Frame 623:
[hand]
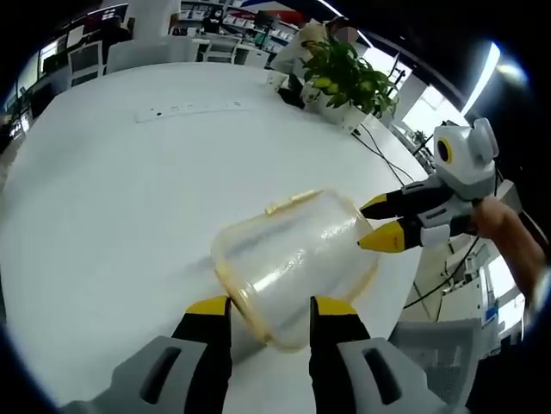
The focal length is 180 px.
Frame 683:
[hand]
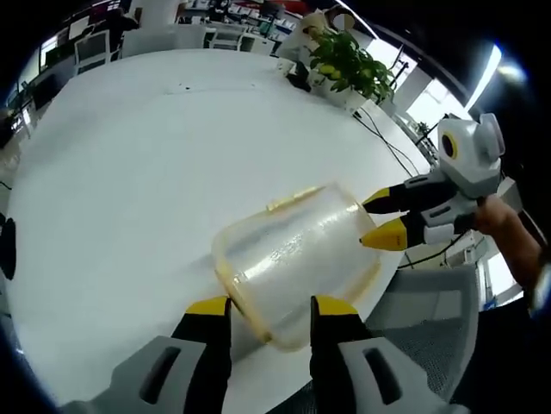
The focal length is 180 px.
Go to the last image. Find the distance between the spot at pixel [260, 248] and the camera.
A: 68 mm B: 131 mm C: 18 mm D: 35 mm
B: 131 mm
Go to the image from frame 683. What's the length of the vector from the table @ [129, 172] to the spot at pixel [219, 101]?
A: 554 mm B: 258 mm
B: 258 mm
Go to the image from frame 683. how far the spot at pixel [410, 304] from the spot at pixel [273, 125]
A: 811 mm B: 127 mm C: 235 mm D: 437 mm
D: 437 mm
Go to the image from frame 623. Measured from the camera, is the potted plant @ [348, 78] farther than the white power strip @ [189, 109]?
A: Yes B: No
A: Yes
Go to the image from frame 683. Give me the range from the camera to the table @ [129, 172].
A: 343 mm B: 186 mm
B: 186 mm
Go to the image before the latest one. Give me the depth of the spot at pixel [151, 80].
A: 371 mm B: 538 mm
A: 371 mm
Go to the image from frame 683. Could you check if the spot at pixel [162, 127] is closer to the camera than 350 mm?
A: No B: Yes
B: Yes
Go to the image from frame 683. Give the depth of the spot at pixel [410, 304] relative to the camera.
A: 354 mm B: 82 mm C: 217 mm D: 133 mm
C: 217 mm
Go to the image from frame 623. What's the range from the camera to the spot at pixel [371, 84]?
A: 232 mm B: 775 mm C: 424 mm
C: 424 mm
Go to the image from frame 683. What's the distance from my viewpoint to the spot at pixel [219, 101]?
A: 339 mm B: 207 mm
A: 339 mm
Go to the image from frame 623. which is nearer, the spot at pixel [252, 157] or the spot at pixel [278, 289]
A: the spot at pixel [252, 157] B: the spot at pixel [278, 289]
B: the spot at pixel [278, 289]
